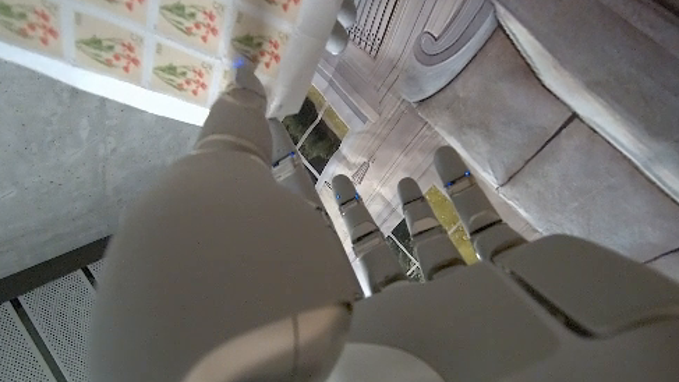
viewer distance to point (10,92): 673 millimeters
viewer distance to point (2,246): 911 millimeters
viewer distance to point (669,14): 331 millimeters
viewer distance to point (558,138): 427 millimeters
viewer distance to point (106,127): 893 millimeters
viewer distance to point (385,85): 564 millimeters
